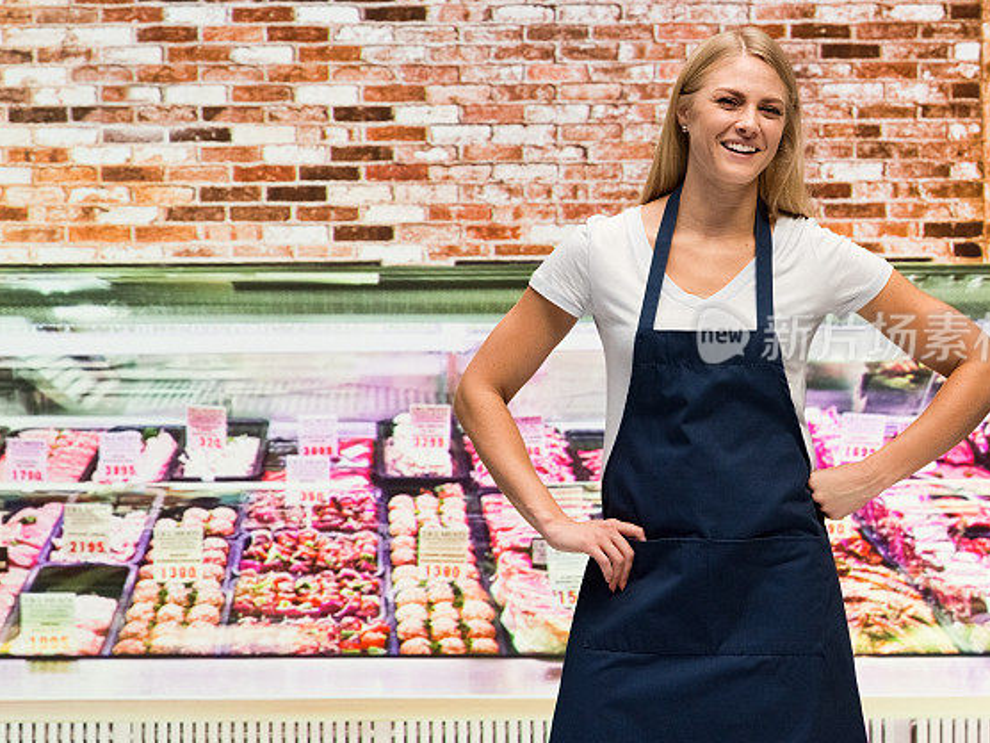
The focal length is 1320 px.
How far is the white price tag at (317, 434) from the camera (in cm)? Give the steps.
Edges: (317, 416), (317, 455)
Physical span ≈ 9.4 cm
Apparent span = 455 - 416 = 39 px
Depth = focal length × physical span / apparent span = 1320 × 9.4 / 39 = 318.2 cm
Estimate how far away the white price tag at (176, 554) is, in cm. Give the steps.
Edges: (176, 526), (176, 582)
Physical span ≈ 13.1 cm
Apparent span = 582 - 526 = 56 px
Depth = focal length × physical span / apparent span = 1320 × 13.1 / 56 = 308.8 cm
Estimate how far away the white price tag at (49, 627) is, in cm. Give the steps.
Edges: (47, 592), (47, 655)
Physical span ≈ 13.8 cm
Apparent span = 655 - 592 = 63 px
Depth = focal length × physical span / apparent span = 1320 × 13.8 / 63 = 289.1 cm
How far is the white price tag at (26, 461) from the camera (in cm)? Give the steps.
Edges: (21, 435), (21, 482)
Physical span ≈ 11.0 cm
Apparent span = 482 - 435 = 47 px
Depth = focal length × physical span / apparent span = 1320 × 11.0 / 47 = 308.9 cm
